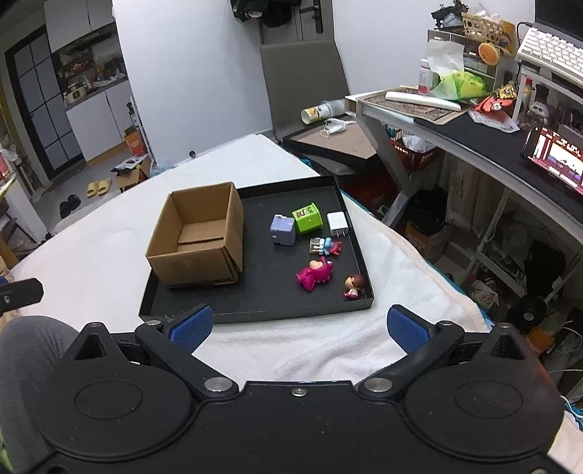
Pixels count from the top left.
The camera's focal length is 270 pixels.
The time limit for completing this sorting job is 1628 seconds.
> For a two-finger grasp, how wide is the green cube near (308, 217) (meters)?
About 0.049m.
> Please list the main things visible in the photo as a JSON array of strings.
["cardboard box", "black mat", "lilac block", "green block", "white block", "pink toy", "small multicoloured toy", "small brown and pink toy", "white cloth", "keyboard", "desk", "black gripper jaws with blue edges"]
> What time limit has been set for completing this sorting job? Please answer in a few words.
1628 seconds
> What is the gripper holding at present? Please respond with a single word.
Nothing
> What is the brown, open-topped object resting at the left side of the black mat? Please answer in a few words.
A cardboard box
